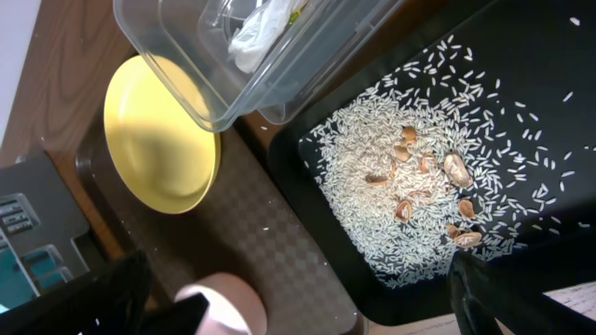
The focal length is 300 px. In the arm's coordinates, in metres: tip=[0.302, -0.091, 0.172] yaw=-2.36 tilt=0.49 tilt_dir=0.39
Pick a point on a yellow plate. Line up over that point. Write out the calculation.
Yellow plate: at (164, 152)
Spot straight below the gripper: (391, 160)
Offset right in the picture ≈ -0.270 m
Offset up in the picture ≈ -0.019 m, ignoring height (the point only appears above the landing spot because of the viewpoint)
Picture right, in the arm's axes = (cos(yaw), sin(yaw)) = (cos(-2.36), sin(-2.36)) = (-0.710, -0.704)
Picture up, in the arm's axes = (-sin(yaw), cos(yaw)) = (0.704, -0.710)
Move = offset right × picture right + offset up × picture up = -0.270 × (-0.710, -0.704) + (-0.019) × (0.704, -0.710) = (0.178, 0.204) m
Goal = tip + move = (0.302, -0.091) + (0.178, 0.204) = (0.480, 0.113) m
Length of the move = √(0.178² + 0.204²) = 0.271 m
Lined up already (within 0.02 m)? 0.271 ≥ 0.02, so no
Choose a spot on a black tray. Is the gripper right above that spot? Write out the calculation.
Black tray: at (509, 24)
Spot straight below the gripper: (391, 160)
Offset right in the picture ≈ 0.068 m
Offset up in the picture ≈ 0.100 m
Picture right, in the arm's axes = (cos(yaw), sin(yaw)) = (cos(-2.36), sin(-2.36)) = (-0.710, -0.704)
Picture up, in the arm's axes = (-sin(yaw), cos(yaw)) = (0.704, -0.710)
Move = offset right × picture right + offset up × picture up = 0.068 × (-0.710, -0.704) + 0.100 × (0.704, -0.710) = (0.022, -0.119) m
Goal = tip + move = (0.302, -0.091) + (0.022, -0.119) = (0.324, -0.210) m
Length of the move = √(0.022² + (-0.119)²) = 0.121 m
Lined up (within 0.02 m)? 0.121 ≥ 0.02, so no
